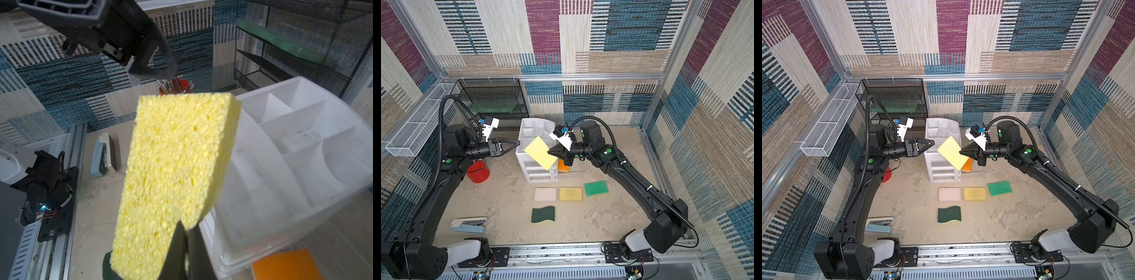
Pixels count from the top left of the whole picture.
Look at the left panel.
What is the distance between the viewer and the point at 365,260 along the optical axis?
0.327m

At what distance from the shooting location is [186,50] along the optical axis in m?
0.647

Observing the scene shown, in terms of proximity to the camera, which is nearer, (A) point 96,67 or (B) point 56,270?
(B) point 56,270

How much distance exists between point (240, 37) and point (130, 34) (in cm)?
62.4

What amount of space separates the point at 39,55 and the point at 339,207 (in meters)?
0.790

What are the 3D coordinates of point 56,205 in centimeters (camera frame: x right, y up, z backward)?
(-34.8, -16.3, -44.3)

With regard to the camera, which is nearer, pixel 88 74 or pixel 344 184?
pixel 344 184

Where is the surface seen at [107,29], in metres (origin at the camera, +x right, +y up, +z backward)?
(-0.089, 0.114, -0.182)

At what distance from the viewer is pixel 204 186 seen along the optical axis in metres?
0.088

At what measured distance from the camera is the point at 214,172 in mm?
88

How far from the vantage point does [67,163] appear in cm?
56.6

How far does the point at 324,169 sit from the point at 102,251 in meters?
0.460

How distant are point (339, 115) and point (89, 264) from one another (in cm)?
54.8

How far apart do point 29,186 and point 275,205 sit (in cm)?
48.6

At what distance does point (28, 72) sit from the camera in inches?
20.80

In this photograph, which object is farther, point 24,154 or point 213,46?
point 213,46

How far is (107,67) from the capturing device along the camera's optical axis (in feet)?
1.957

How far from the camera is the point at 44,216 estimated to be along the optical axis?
0.441m

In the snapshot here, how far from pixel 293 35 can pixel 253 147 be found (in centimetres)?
46.5

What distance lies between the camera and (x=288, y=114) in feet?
0.789

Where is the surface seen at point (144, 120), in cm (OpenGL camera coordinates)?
(-3.1, 1.3, -12.1)

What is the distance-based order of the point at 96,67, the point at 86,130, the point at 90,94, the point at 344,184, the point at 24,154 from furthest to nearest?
the point at 86,130 → the point at 90,94 → the point at 96,67 → the point at 24,154 → the point at 344,184

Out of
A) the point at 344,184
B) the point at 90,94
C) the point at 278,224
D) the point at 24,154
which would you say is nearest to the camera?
the point at 278,224
